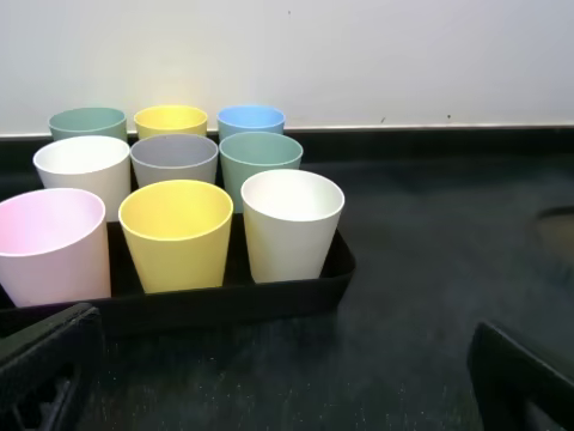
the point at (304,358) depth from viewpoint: 263 millimetres.
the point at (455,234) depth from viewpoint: 422 millimetres.
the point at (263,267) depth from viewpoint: 284 millimetres.
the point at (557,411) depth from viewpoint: 62 millimetres.
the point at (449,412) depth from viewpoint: 241 millimetres.
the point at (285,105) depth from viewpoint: 492 millimetres.
